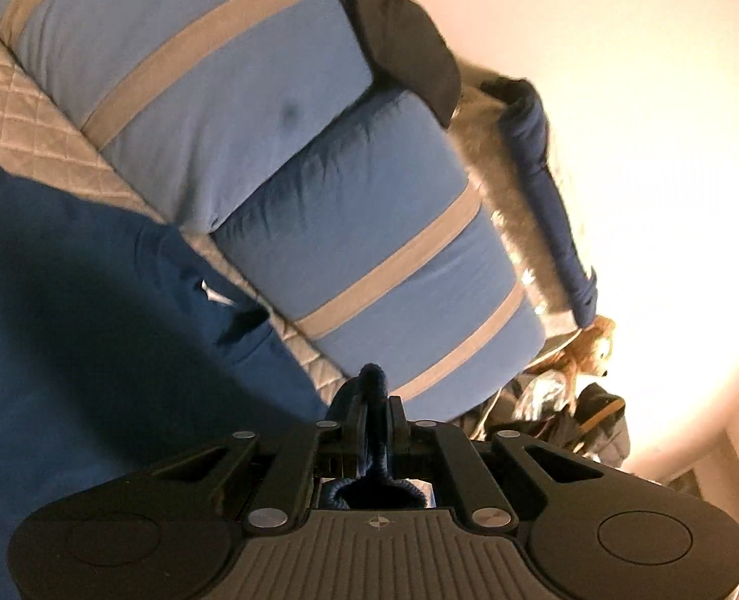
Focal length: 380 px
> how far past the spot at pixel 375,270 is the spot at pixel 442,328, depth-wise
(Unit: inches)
~3.2 inches
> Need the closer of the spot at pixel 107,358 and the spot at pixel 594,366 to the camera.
The spot at pixel 107,358
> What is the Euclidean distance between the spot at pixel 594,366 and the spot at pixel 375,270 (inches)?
~30.4 inches
